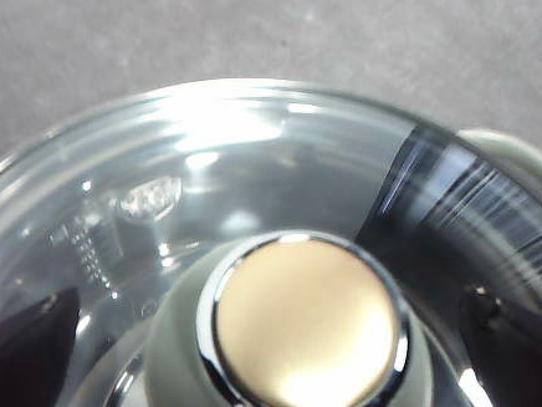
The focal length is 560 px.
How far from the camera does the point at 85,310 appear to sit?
219 millimetres

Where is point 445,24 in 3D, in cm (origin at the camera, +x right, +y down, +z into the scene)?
(14.8, -15.2, 47.7)

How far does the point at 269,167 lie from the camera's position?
231 mm

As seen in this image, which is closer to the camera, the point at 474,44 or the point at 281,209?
the point at 281,209

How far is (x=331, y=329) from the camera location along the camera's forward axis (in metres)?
0.12

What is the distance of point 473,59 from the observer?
0.46 m

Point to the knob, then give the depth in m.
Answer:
(305,331), 0.123 m

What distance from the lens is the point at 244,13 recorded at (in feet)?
1.51

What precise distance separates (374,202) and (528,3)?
37.0 centimetres

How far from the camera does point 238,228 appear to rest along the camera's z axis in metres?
0.24

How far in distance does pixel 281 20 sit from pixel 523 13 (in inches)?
8.51

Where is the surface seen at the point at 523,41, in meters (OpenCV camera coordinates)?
(0.213, -0.136, 0.473)

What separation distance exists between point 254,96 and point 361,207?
65 mm

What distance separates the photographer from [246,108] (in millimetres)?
224

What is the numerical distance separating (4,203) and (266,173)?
0.321 feet

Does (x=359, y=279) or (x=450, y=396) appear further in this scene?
(x=450, y=396)

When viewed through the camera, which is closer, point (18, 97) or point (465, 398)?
point (465, 398)

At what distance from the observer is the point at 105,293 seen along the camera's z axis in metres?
0.22
